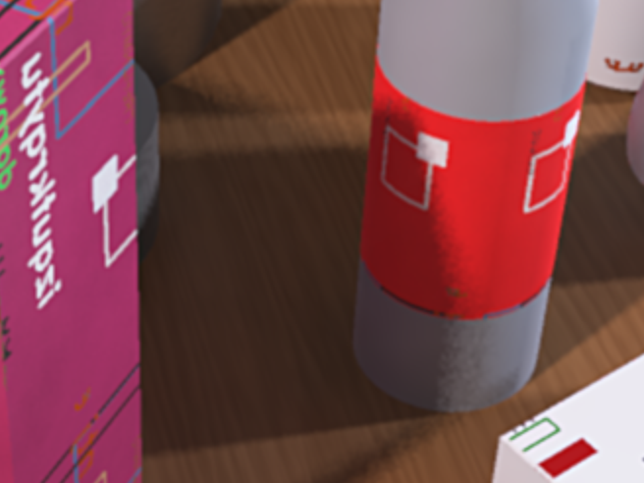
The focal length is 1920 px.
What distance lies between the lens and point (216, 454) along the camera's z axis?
583 millimetres

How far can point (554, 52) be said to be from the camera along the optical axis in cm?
51.6

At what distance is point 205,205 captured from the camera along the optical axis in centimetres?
67.1

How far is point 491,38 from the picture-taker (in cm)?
50.9

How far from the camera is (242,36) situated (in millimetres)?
748

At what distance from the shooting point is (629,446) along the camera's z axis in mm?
502
